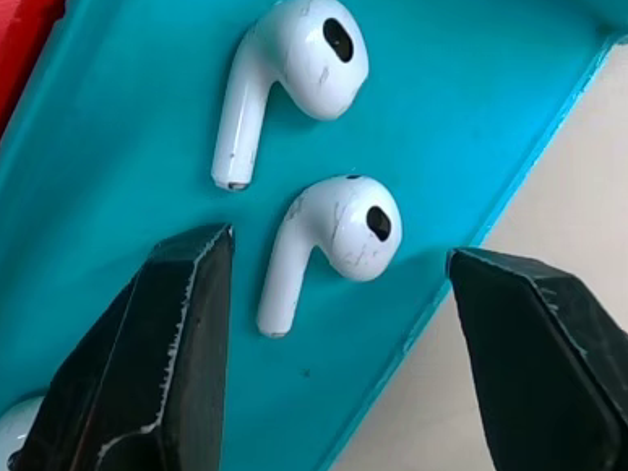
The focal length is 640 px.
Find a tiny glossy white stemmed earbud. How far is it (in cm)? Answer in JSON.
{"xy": [328, 242], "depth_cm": 9.2}
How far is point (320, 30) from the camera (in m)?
0.081
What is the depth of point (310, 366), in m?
0.111
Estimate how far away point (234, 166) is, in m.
0.090
